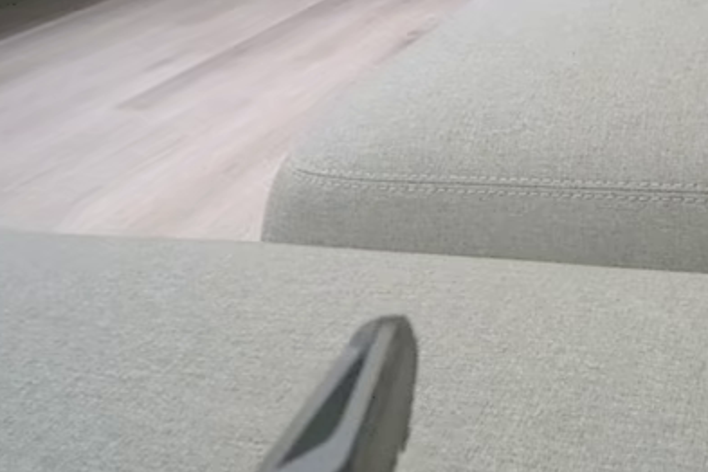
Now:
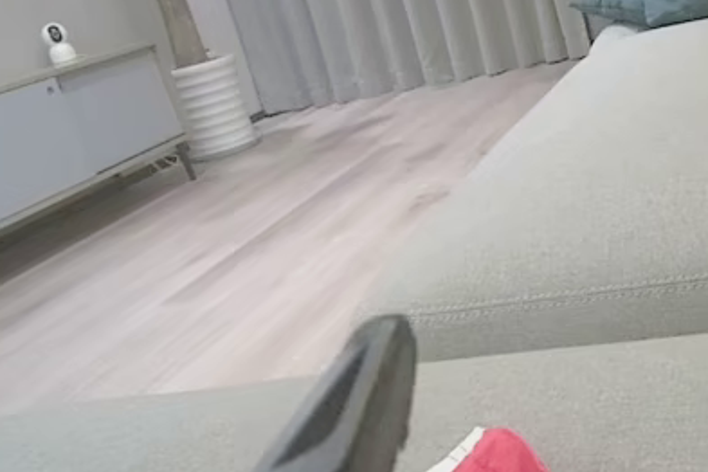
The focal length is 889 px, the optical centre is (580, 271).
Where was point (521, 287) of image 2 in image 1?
[489, 164]
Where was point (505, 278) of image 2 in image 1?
[470, 149]
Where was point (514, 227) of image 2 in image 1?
[493, 86]
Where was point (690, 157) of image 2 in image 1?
out of view
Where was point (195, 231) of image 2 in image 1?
[167, 32]
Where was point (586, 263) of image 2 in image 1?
[574, 148]
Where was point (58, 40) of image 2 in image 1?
out of view
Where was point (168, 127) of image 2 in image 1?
out of view
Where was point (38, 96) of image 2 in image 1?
out of view
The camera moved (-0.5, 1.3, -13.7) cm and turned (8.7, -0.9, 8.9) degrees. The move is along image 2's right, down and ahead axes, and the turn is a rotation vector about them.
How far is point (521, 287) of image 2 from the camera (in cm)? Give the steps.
Same point in image 1: (489, 164)
Lens distortion: small
Corrected for the turn = (489, 164) rotated by (-8.7, 0.9, -8.9) degrees = (499, 313)
Disparity in y = 313 - 287 = 26 px
Pixels from centre = 313 - 271 = 42 px
Depth = (focal length · move down - pixels from centre · move ahead) / disparity = (889 · 1.3 - 42 · (-13.7)) / 26 = (1155.7 - (-575.4)) / 26 = 1731.1 / 26 = 66.6 cm
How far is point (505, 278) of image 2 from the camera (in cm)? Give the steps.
Same point in image 1: (470, 149)
Lens distortion: small
Corrected for the turn = (470, 149) rotated by (-8.7, 0.9, -8.9) degrees = (478, 301)
Disparity in x = 478 - 505 = -27 px
Pixels from centre = 478 - 580 = -102 px
Depth = (focal length · move right - pixels from centre · move ahead) / disparity = (889 · (-0.5) - (-102) · (-13.7)) / (-27) = (-444.5 - 1397.4) / (-27) = -1841.9 / (-27) = 68.2 cm
